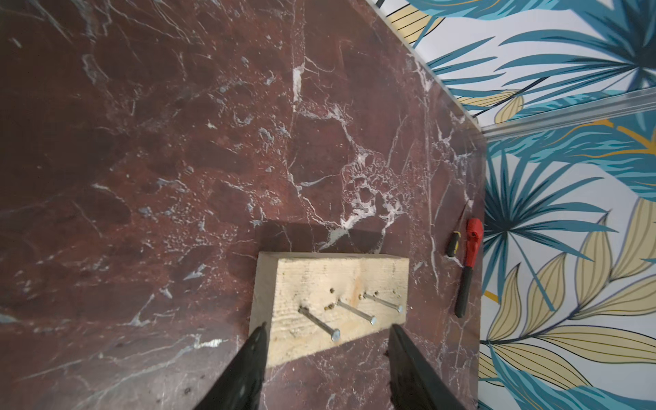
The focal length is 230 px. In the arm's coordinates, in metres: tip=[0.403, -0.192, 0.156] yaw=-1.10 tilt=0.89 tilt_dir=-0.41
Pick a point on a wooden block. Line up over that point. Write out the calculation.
Wooden block: at (297, 278)
Spot straight below the gripper: (218, 275)
Offset right in the picture ~ 0.051 m
Offset up in the picture ~ -0.003 m
Picture right, in the arm's axes = (cos(yaw), sin(yaw)) = (cos(-1.10), sin(-1.10)) = (0.454, -0.891)
Picture up, in the arm's axes = (-sin(yaw), cos(yaw)) = (0.891, 0.454)
Move = offset right * picture right + offset up * picture up = 0.051 * (0.454, -0.891) + (-0.003) * (0.891, 0.454) = (0.020, -0.047) m
New position = tip + move = (0.403, -0.192) + (0.020, -0.047) = (0.423, -0.239) m
Length of the move = sqrt(0.020**2 + (-0.047)**2) = 0.051 m
Lined up before moving (within 0.02 m)? 0.051 >= 0.02, so no
